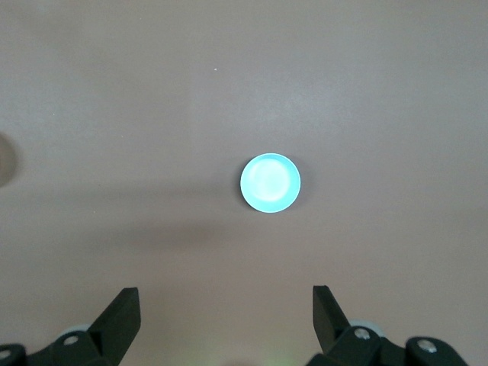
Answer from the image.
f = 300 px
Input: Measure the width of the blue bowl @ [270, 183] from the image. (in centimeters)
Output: Around 12.5cm, I'd say.
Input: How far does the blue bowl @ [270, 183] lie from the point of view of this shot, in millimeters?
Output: Maybe 623mm.
